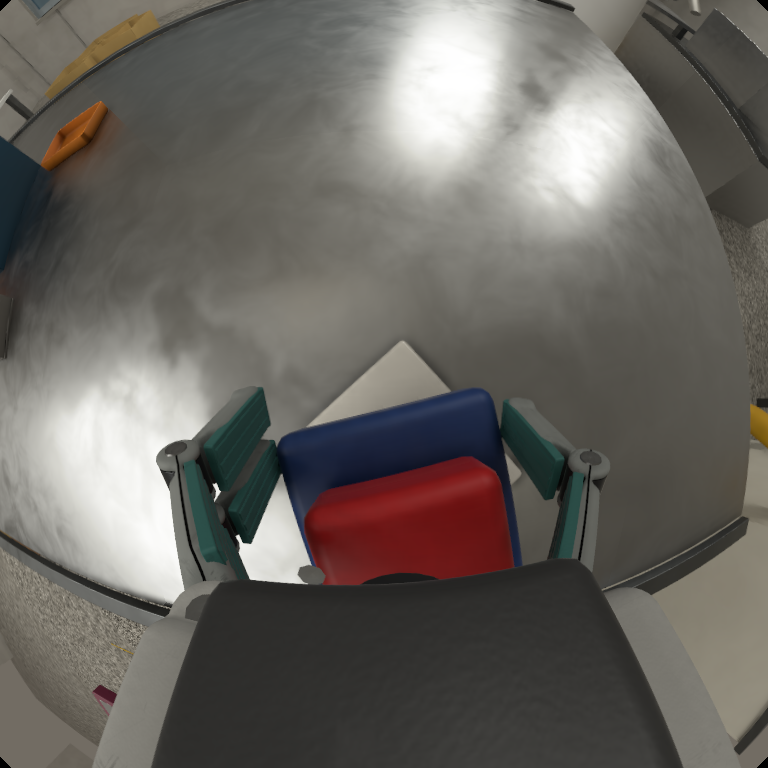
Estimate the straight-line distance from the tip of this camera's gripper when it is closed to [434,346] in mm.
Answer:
109

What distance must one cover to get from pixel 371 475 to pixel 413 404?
0.114 ft

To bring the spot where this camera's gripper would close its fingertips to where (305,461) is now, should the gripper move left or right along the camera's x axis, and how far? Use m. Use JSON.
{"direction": "left", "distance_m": 0.035}

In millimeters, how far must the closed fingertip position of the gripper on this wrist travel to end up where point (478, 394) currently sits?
42

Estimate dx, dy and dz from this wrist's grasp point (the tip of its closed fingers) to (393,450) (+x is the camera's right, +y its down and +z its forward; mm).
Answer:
(2, 6, -1)

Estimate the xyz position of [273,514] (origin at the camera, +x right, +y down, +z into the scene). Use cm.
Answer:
(-8.2, 9.7, 21.8)

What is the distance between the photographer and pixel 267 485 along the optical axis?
0.406ft

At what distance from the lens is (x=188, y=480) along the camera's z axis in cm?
7.0

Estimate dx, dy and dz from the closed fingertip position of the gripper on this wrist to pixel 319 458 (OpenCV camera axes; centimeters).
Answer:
(-2.9, 1.0, -0.1)

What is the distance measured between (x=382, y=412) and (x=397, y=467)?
0.024 metres

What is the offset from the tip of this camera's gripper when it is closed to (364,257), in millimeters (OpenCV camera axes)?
(-16, -115, 96)

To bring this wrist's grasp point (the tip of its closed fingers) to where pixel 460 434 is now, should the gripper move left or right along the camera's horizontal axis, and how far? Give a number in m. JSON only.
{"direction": "right", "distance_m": 0.030}

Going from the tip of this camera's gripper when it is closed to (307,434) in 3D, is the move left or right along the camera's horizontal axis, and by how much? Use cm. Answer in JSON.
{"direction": "left", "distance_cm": 3.4}

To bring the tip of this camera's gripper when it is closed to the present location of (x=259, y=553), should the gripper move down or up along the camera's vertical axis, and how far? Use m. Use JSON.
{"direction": "down", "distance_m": 0.112}

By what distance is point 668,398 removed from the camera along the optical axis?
0.722 feet

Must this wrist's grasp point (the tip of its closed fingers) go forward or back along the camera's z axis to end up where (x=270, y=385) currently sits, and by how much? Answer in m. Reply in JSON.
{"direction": "forward", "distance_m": 0.092}

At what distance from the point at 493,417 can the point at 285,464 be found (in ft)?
0.300

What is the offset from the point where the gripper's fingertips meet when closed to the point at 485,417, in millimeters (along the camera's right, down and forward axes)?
(41, -7, 0)

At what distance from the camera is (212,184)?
23.3cm

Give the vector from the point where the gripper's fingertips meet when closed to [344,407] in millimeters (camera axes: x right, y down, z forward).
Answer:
(-28, -5, 83)
